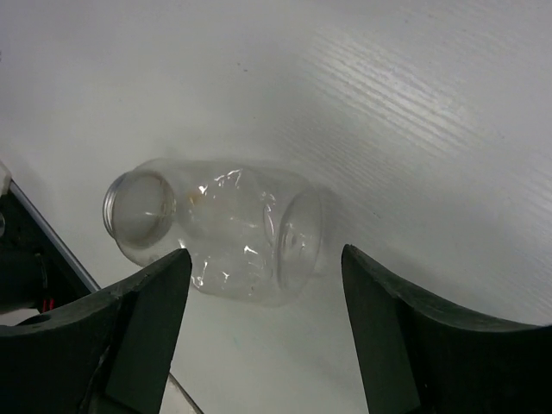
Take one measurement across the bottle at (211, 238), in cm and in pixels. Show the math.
Real span ~ 10.1 cm
Edge pixels: (203, 292), (223, 161)
Apparent span = sqrt((223 - 203)**2 + (292 - 161)**2) = 133 px
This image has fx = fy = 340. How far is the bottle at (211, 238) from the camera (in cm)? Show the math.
Depth = focal length * real span / apparent span = 340 * 10.1 / 133 = 25.8 cm
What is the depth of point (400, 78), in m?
0.181
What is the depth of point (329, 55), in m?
0.198
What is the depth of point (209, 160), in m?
0.247
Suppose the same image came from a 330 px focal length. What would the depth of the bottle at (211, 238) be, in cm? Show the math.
Depth = focal length * real span / apparent span = 330 * 10.1 / 133 = 25.1 cm
